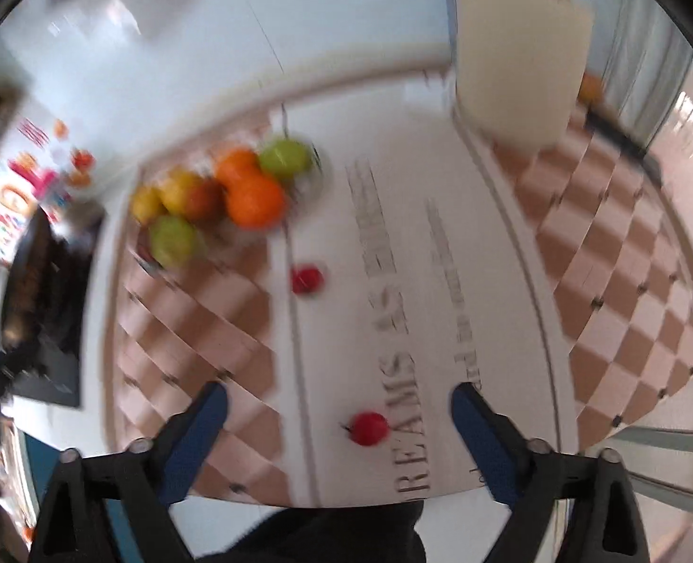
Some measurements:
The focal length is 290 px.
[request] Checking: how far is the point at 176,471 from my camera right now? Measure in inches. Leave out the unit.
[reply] 2.4
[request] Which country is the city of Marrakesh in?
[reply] Marrakesh is in Morocco.
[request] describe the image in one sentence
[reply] A wrist or gripper camera looks down at a table with a checkered covering and a pale printed cloth, with a bowl of fruit and two small red round items on it.
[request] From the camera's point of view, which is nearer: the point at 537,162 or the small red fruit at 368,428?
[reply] small red fruit at 368,428
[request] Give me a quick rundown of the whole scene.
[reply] A table is covered with a brown and white diamond-patterned cloth and a pale cloth strip with printed lettering. A bowl of mixed fruit sits toward the upper left, and two small red round items lie on the pale strip. Gripper fingers with blue pads come in from the bottom, and a cream-colored cylinder stands near the top right.
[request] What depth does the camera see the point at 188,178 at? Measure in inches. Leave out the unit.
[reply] 12.1
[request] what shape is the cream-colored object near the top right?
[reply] Roughly cylindrical
